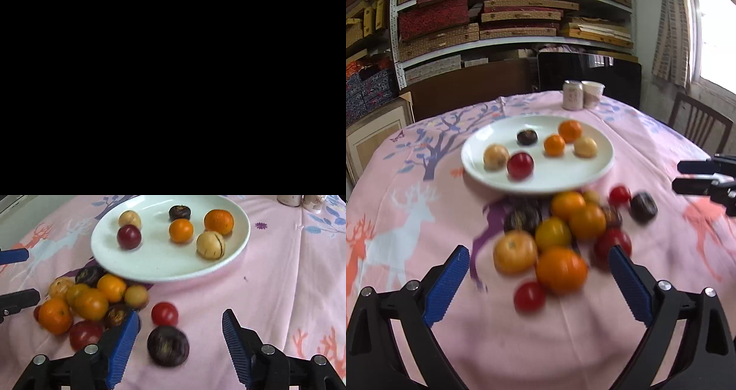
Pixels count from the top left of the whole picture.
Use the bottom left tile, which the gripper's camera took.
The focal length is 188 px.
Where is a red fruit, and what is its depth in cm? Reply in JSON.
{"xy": [165, 314], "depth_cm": 18.7}
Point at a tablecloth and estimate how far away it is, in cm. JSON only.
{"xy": [286, 271], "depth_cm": 23.7}
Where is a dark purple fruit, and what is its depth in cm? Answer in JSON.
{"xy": [168, 345], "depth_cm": 16.2}
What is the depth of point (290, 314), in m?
0.189
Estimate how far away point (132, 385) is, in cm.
15.1
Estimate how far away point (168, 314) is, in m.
0.189
